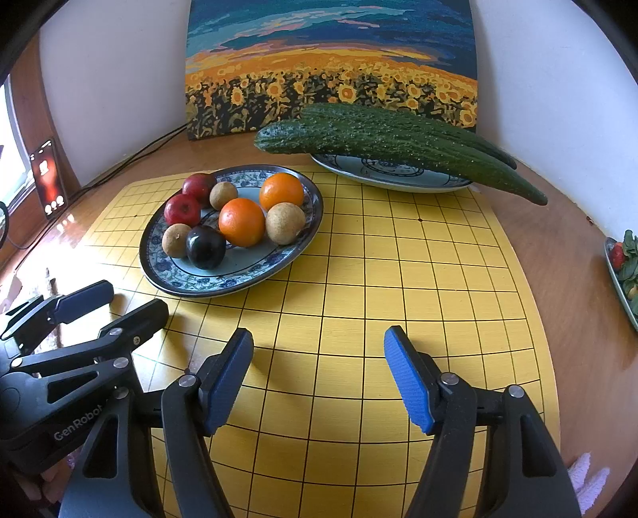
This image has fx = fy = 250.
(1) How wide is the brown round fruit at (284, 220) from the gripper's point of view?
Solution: It measures about 1.0 inches.
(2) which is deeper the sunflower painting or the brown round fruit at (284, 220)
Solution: My answer is the sunflower painting.
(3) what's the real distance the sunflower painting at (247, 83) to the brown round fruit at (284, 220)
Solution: It comes to 12.4 inches.
